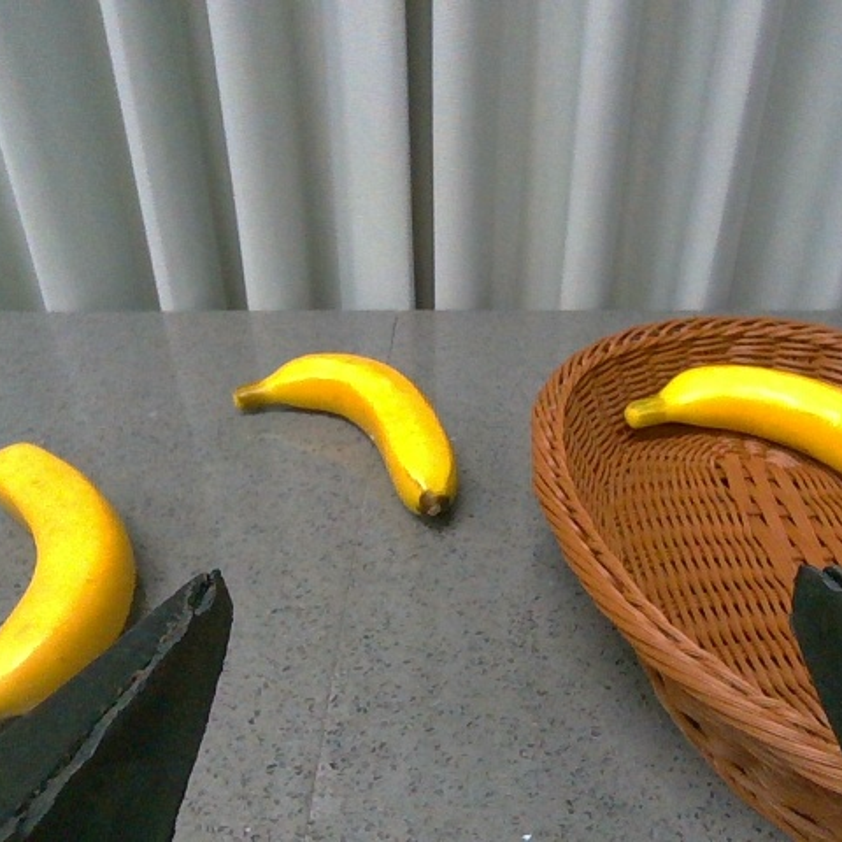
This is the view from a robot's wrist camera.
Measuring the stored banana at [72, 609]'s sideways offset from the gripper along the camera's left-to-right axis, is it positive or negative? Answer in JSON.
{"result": "negative"}
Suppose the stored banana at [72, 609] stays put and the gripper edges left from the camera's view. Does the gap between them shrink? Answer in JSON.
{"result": "yes"}
